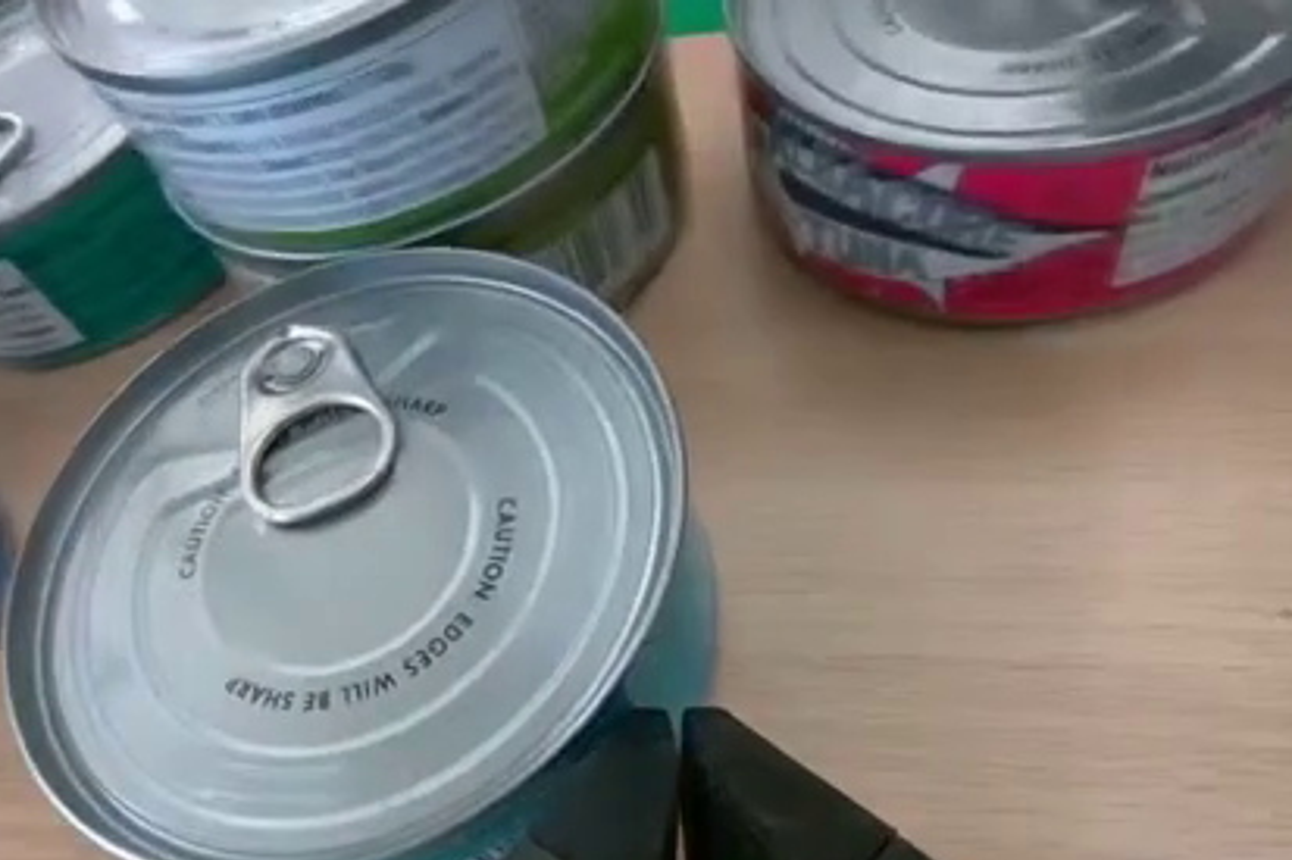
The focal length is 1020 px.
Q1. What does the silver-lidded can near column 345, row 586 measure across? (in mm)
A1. Approx. 82 mm

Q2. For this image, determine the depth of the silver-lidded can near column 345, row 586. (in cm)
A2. Approx. 11.5 cm

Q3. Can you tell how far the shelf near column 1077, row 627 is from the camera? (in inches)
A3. Approx. 4.9 in

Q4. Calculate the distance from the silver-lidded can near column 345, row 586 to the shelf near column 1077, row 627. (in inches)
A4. Approx. 3.5 in

